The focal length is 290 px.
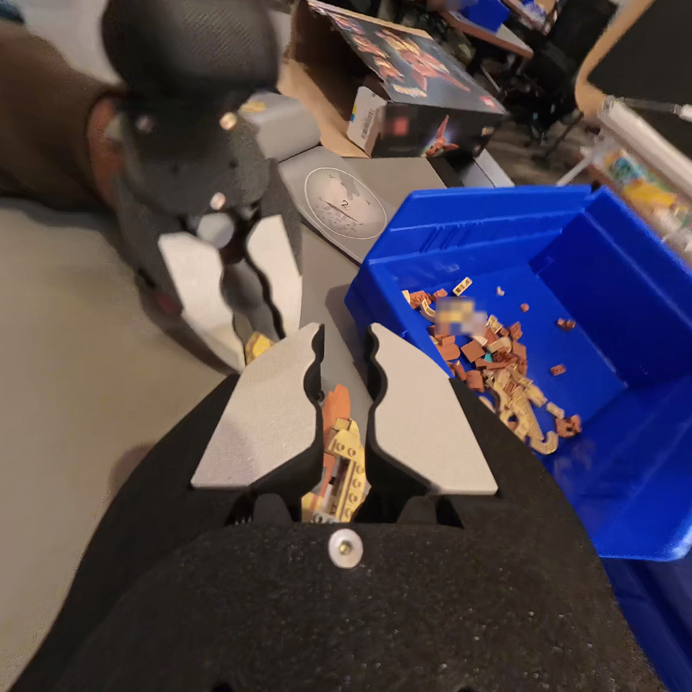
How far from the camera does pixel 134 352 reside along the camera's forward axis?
0.673 ft

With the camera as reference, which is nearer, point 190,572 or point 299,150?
point 190,572

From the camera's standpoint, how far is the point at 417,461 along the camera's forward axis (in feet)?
0.226

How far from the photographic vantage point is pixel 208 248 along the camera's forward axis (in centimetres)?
16.7

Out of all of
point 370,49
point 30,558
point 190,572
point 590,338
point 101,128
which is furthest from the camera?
point 370,49

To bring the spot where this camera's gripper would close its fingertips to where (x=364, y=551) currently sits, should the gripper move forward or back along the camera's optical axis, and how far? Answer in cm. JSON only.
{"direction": "back", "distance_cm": 9.4}

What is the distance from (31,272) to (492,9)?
2.707 meters

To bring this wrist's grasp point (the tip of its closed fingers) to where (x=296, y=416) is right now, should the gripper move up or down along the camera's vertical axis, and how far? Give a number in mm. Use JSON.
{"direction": "down", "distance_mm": 28}

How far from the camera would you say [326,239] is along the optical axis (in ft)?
1.059

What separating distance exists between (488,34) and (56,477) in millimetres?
2676

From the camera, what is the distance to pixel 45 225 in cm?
22.8

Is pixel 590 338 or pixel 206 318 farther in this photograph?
pixel 590 338

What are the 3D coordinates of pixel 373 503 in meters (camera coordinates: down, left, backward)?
(0.101, -0.018, -0.186)

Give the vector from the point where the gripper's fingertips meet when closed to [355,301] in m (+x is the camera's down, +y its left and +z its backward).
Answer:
(-0.028, -0.008, -0.094)

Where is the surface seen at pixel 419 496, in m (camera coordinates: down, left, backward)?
(0.034, -0.016, -0.065)

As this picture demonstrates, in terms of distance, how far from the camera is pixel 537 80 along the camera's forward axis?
2.835 metres

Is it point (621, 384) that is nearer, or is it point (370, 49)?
point (621, 384)

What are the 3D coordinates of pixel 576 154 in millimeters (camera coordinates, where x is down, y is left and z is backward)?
(-2354, -2822, -3560)

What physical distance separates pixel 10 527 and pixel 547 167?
4.179 m

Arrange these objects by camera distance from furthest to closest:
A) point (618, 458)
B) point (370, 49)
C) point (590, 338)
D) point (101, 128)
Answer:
point (370, 49) > point (590, 338) > point (618, 458) > point (101, 128)

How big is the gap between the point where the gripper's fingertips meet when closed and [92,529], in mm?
175

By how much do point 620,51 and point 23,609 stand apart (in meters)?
0.713

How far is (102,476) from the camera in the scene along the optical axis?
0.168m

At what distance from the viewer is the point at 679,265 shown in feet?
0.908

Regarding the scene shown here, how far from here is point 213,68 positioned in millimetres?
86

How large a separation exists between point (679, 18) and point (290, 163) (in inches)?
17.73

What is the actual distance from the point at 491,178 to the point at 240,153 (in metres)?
0.537
